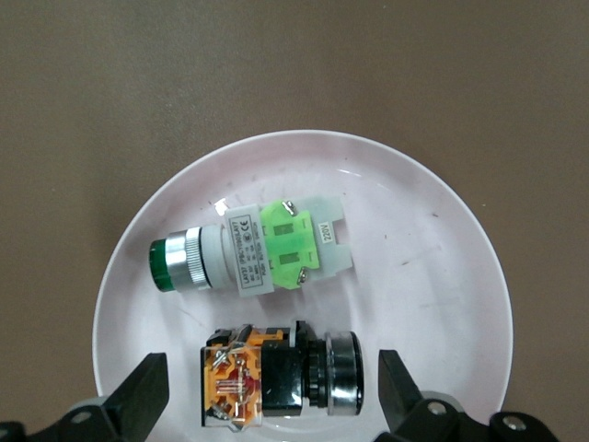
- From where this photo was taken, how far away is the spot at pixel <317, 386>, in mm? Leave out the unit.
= 148
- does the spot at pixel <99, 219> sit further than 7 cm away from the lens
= Yes.
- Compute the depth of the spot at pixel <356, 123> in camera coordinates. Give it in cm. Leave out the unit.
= 17.7
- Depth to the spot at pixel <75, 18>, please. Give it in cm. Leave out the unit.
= 17.2
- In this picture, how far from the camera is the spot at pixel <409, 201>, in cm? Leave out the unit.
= 17.3
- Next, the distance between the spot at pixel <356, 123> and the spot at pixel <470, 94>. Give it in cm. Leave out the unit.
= 6.1
